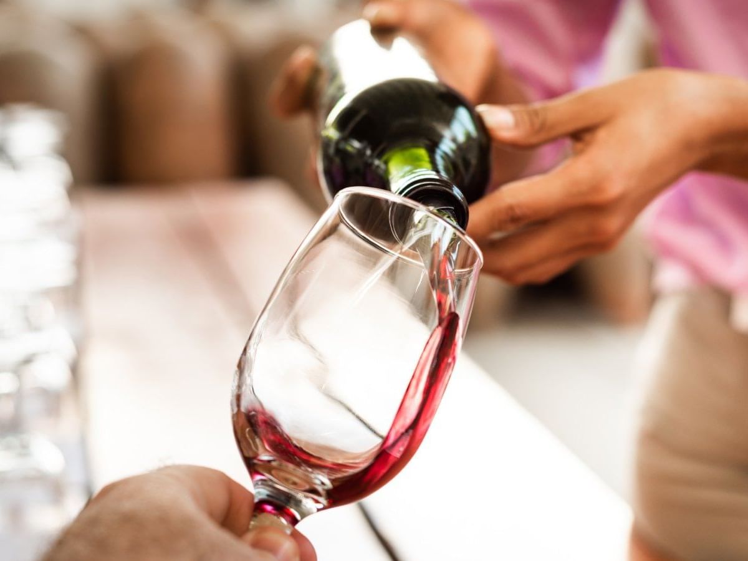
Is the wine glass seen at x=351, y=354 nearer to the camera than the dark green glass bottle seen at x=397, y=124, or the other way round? It's the wine glass.
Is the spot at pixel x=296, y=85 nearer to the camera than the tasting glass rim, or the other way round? It's the tasting glass rim.
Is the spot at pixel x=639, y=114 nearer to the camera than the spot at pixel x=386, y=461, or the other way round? It's the spot at pixel x=386, y=461.
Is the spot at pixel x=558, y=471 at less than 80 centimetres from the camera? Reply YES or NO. YES
